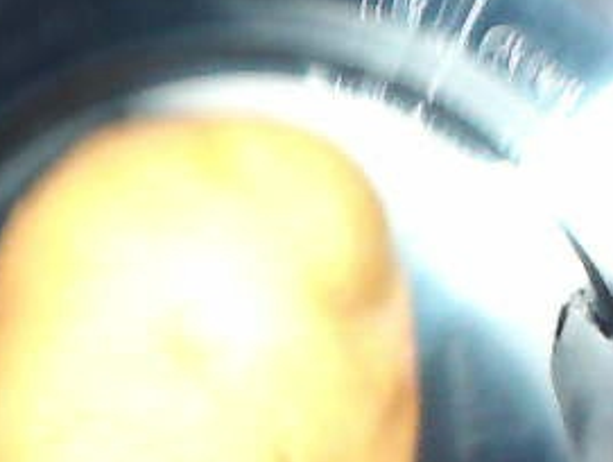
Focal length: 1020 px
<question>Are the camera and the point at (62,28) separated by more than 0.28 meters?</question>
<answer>no</answer>
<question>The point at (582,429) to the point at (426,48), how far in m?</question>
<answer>~0.085 meters</answer>
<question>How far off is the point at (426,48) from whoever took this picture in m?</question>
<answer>~0.184 meters</answer>
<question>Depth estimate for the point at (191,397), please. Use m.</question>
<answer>~0.102 meters</answer>
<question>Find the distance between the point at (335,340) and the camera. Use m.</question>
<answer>~0.108 meters</answer>
